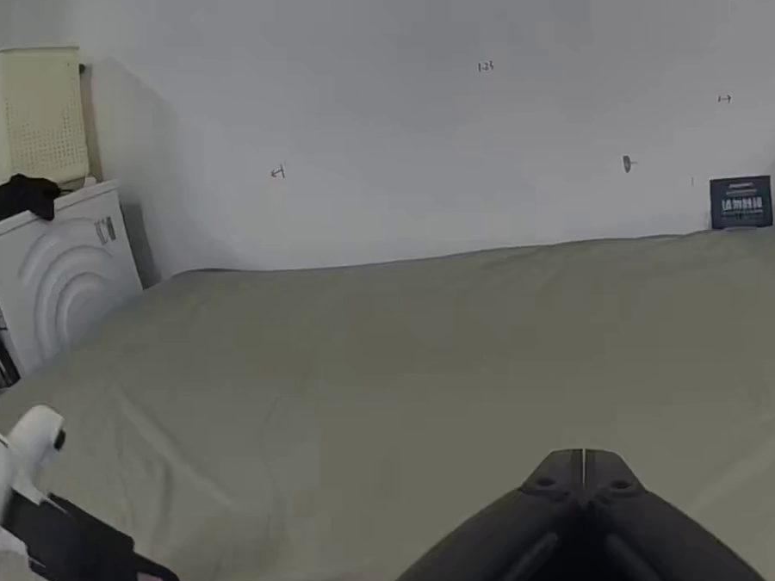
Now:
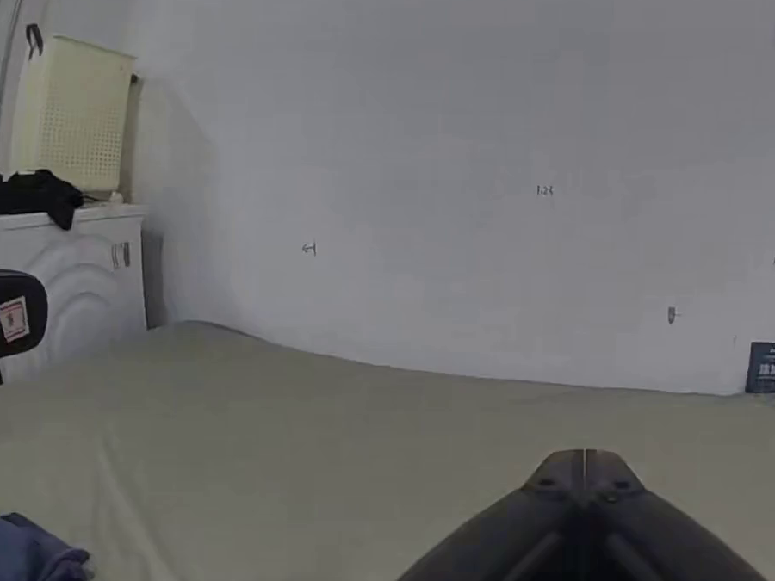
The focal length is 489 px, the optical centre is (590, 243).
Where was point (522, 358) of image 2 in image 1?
[491, 230]
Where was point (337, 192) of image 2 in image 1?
[292, 113]
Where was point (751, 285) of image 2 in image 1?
[698, 125]
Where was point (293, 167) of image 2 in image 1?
[246, 101]
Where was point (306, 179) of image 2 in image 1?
[260, 109]
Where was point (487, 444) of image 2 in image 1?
[463, 303]
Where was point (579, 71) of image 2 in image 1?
out of view
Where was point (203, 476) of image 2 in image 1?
[209, 385]
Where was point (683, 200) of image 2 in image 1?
[618, 53]
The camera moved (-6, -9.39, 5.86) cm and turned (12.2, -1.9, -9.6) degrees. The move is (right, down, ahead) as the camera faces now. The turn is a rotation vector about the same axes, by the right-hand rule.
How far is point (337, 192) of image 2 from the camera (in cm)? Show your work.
In image 1: (292, 113)
Lens distortion: too large to triangulate
Estimated depth ≈ 117.9 cm
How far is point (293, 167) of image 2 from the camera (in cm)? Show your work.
In image 1: (246, 101)
Lens distortion: too large to triangulate
Estimated depth ≈ 117.5 cm
